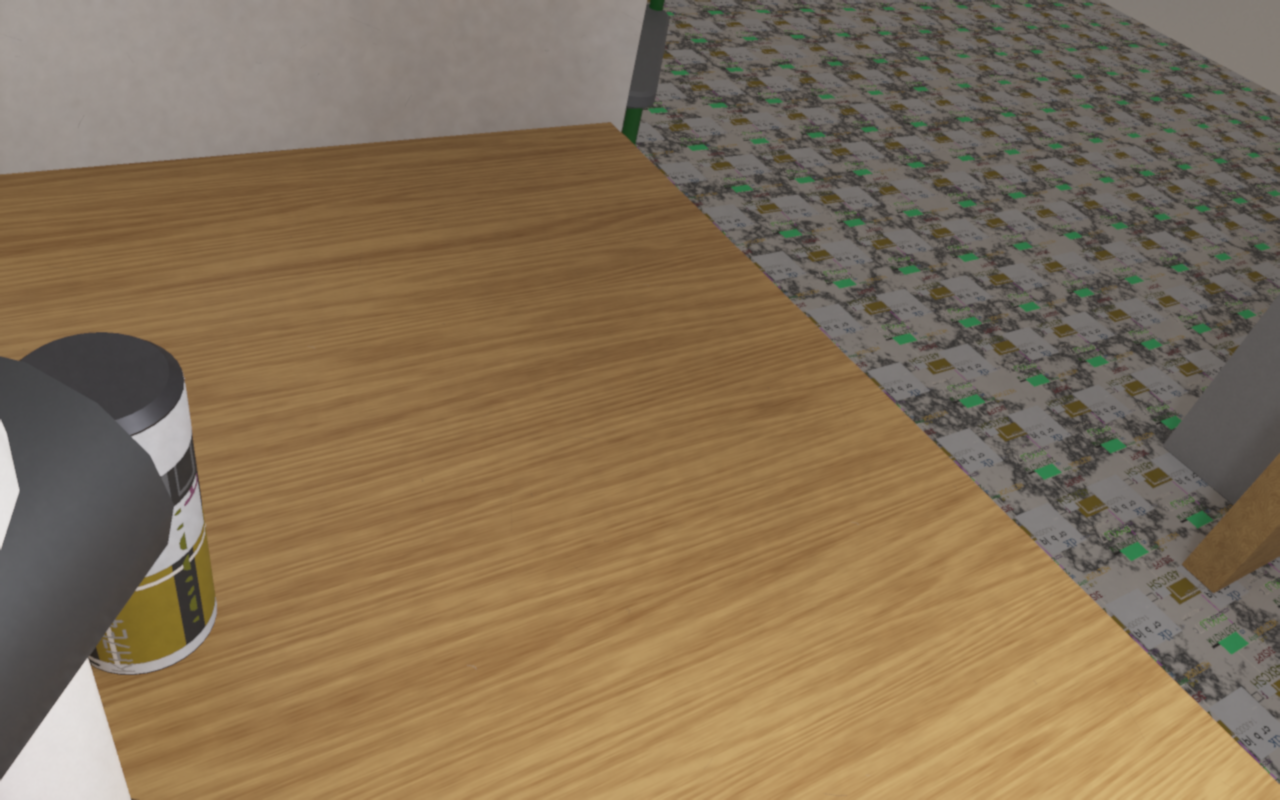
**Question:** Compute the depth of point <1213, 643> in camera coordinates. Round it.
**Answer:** around 156 cm

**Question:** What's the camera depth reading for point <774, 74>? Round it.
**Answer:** around 296 cm

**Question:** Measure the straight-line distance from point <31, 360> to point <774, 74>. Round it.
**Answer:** around 288 cm

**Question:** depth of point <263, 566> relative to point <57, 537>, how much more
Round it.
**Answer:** around 25 cm

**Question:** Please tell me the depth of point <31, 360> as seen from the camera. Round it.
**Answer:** around 31 cm

